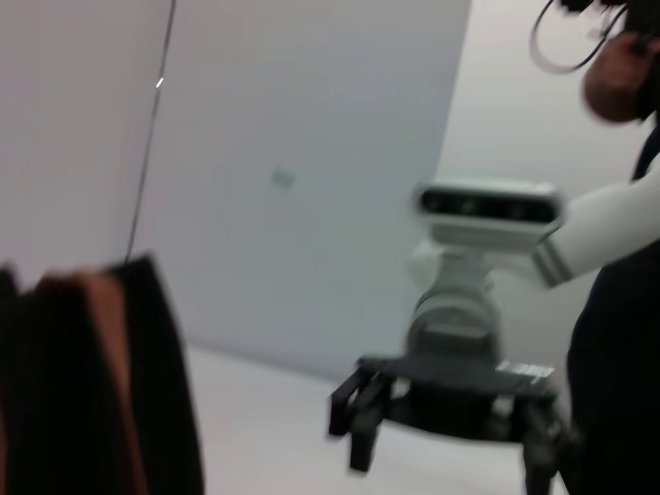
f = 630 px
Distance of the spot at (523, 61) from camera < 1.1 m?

no

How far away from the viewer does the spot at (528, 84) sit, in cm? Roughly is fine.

188 cm

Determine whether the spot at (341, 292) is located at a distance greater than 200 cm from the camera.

no

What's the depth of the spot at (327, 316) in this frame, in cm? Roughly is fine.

104 cm

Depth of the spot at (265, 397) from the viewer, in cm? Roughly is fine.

89 cm

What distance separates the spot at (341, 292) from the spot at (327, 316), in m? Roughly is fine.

0.05 m

